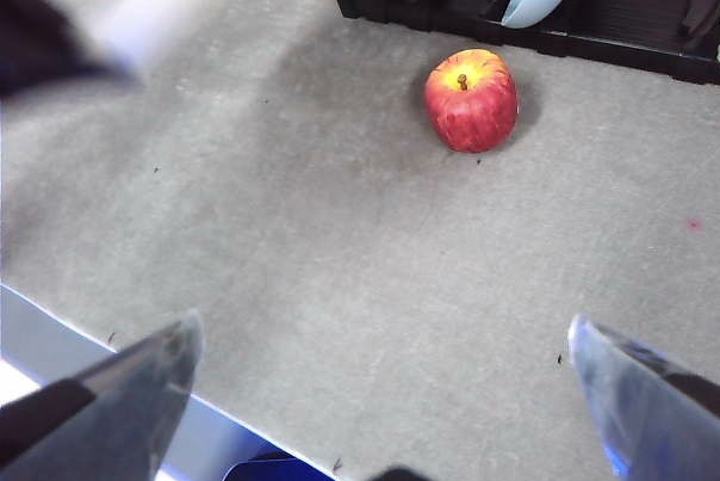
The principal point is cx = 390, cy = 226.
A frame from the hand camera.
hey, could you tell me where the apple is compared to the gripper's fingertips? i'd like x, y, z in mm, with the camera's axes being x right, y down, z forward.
57, -122, 250

